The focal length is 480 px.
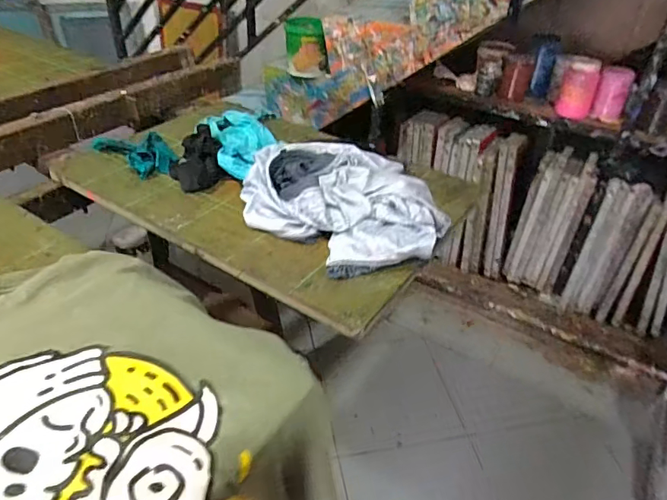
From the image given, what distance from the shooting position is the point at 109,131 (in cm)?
98.4

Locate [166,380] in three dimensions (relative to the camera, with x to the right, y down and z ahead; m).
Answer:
(-0.164, 0.128, 0.474)

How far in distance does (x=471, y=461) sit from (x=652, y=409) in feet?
2.416

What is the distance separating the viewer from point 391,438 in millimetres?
1482

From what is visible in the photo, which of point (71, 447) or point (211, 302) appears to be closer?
point (71, 447)

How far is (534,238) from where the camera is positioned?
185.5cm

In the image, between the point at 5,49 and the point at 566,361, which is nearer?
the point at 5,49

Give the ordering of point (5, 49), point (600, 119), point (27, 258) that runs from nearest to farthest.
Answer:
point (27, 258)
point (5, 49)
point (600, 119)

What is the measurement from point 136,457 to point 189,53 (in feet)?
3.752

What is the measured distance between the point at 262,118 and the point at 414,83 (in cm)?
111.5

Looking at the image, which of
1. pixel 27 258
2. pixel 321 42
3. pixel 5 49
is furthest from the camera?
pixel 321 42

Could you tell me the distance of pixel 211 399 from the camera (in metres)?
0.460

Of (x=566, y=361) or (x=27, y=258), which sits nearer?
(x=27, y=258)

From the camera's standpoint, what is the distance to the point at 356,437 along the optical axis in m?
1.469

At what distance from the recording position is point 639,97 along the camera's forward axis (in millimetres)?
1538

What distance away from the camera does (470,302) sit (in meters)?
1.915

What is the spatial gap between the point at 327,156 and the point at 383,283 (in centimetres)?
26.2

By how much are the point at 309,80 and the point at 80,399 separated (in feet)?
5.350

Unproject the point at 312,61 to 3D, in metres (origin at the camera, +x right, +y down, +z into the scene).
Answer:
(-0.078, -0.716, 1.833)

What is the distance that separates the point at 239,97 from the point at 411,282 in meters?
1.139

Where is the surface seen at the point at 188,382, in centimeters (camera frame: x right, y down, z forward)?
(-14.2, 13.0, 47.2)

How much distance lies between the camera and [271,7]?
2336mm

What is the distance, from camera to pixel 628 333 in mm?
1814
